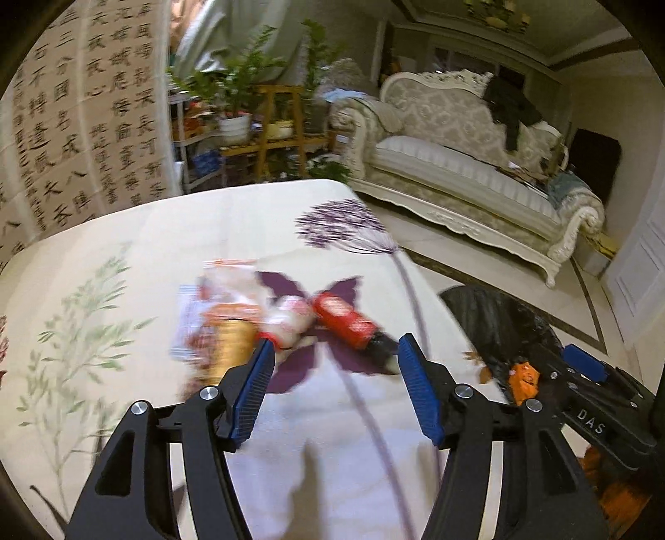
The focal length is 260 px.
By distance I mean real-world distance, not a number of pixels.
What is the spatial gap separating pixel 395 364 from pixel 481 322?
254 millimetres

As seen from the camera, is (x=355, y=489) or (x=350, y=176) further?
(x=350, y=176)

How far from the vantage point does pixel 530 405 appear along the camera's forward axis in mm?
61

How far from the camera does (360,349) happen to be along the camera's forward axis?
0.171 meters

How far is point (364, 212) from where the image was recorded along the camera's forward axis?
1.074 feet

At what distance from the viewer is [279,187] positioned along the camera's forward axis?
1.211ft

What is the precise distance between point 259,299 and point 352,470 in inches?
5.53

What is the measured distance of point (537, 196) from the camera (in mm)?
1104

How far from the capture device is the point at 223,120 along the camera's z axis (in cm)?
89.1

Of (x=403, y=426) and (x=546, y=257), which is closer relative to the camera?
(x=403, y=426)

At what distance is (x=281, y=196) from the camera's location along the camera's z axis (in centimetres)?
34.6

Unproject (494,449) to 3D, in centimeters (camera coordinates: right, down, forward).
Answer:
(11.3, 12.1, 12.4)

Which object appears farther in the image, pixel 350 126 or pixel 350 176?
pixel 350 176

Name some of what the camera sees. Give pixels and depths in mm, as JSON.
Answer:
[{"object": "red bottle", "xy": [347, 320], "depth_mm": 176}, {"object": "crumpled white-and-red wrapper", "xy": [287, 318], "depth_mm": 170}, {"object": "cream tablecloth", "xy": [125, 249], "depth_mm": 236}, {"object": "blurred snack packet", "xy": [216, 308], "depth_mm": 176}]

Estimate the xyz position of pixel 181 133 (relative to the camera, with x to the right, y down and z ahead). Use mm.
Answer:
(-734, -695, 908)

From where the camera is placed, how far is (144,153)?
662 mm

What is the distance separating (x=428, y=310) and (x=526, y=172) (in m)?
1.718

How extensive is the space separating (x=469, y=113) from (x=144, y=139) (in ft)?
6.741
